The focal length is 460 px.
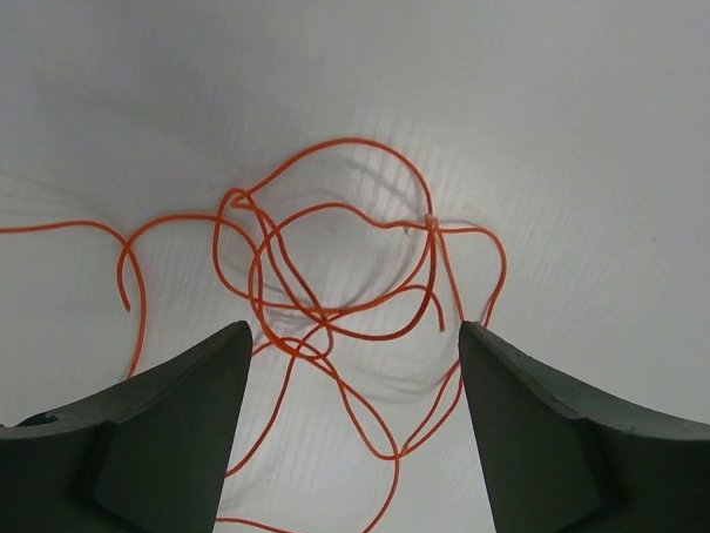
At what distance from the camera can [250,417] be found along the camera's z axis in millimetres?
224

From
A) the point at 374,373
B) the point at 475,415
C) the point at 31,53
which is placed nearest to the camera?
the point at 475,415

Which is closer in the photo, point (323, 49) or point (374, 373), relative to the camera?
point (323, 49)

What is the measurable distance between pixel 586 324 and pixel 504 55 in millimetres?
144

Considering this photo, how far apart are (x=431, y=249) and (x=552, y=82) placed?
0.282 feet

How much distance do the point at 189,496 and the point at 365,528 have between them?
0.678 feet

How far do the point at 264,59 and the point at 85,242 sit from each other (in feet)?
0.324

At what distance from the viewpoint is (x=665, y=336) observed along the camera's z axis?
258mm

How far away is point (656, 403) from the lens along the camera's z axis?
0.277 m

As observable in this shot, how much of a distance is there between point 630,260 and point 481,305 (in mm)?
83

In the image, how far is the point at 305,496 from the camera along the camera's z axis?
0.249m

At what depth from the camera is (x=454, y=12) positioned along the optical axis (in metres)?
0.176

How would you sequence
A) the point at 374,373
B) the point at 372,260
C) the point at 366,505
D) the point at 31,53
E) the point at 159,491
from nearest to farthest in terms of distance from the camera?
1. the point at 159,491
2. the point at 31,53
3. the point at 372,260
4. the point at 374,373
5. the point at 366,505

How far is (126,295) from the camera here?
0.624 ft

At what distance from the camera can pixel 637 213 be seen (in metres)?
0.224

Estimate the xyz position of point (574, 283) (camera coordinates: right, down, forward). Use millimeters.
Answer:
(112, 9, 232)

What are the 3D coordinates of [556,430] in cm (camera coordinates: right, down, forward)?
(3.4, 2.8, 7.6)

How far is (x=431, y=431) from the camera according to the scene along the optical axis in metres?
0.249

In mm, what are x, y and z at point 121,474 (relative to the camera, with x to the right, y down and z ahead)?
(-36, 32, 70)

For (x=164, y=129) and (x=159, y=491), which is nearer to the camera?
(x=159, y=491)

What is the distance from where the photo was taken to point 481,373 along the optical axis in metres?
0.124

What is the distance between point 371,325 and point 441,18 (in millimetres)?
132

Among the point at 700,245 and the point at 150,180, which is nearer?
the point at 150,180
